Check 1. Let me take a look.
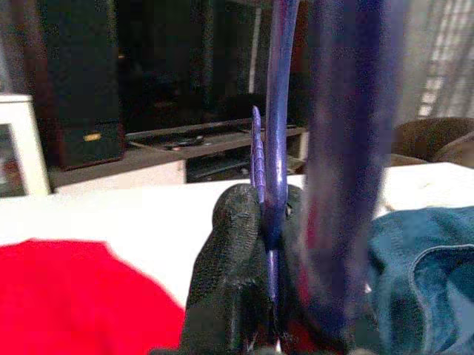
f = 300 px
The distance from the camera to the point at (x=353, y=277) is 60 millimetres.
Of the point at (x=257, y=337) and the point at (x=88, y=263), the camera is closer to the point at (x=257, y=337).
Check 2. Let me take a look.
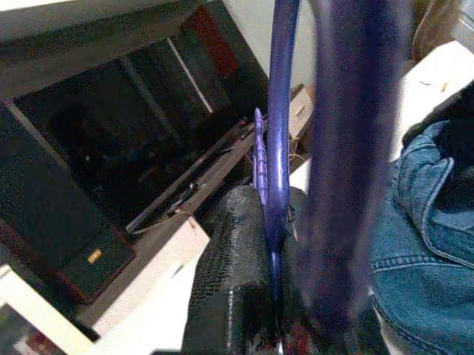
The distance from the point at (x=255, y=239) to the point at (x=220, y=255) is 8 millimetres.
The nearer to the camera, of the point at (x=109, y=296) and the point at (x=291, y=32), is the point at (x=291, y=32).
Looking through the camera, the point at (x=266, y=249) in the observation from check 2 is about 69 millimetres away.
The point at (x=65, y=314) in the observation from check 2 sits 957 millimetres from the camera.
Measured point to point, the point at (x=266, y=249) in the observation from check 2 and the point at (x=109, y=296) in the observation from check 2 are 1120 millimetres apart.
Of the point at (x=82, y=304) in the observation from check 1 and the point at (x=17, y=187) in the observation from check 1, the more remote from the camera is the point at (x=17, y=187) in the observation from check 1.
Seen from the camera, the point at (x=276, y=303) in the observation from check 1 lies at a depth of 70 millimetres.
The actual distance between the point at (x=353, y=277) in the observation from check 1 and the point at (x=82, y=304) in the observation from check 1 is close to 317 millimetres.
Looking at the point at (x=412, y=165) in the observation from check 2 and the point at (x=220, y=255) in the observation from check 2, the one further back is the point at (x=412, y=165) in the observation from check 2.
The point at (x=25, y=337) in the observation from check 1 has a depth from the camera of 262 millimetres.
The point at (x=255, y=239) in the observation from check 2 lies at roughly 66 millimetres from the camera.
